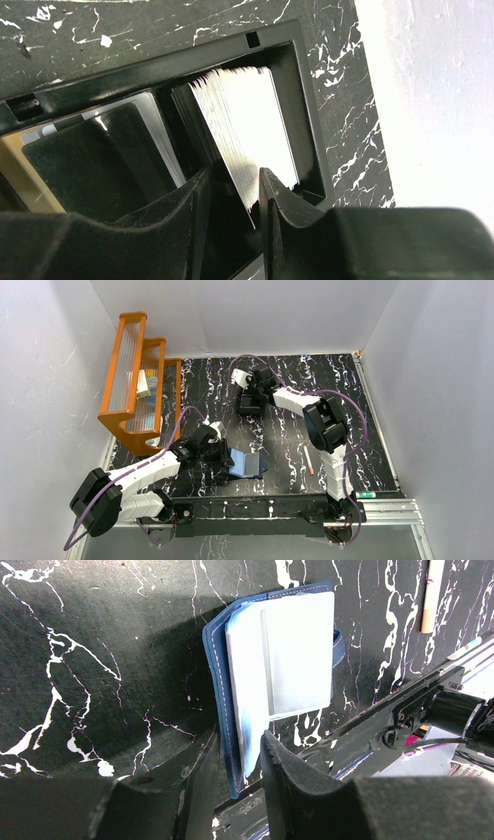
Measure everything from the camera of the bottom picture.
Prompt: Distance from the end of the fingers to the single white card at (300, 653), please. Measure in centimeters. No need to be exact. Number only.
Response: 8

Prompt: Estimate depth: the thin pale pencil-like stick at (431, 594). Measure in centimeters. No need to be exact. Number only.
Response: 29

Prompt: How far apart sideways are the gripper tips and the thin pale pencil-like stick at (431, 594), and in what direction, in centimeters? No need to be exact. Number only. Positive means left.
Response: -23

